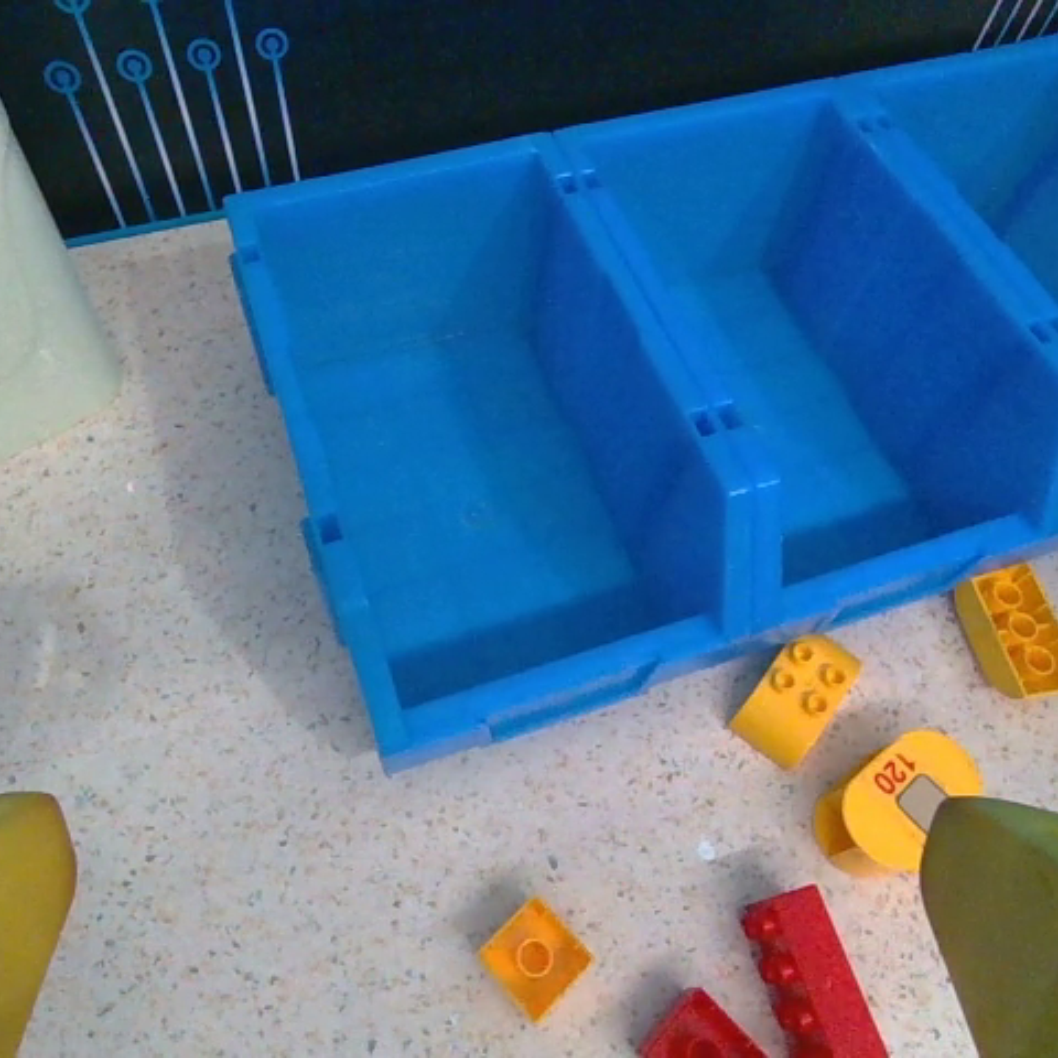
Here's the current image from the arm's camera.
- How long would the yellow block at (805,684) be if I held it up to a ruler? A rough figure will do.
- 2 inches.
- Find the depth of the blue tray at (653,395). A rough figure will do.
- 13 inches.
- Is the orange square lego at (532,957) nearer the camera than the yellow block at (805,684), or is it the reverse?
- The orange square lego.
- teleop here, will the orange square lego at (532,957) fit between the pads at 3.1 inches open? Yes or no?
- Yes.
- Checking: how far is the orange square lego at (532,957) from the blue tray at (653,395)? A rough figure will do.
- 9 inches.
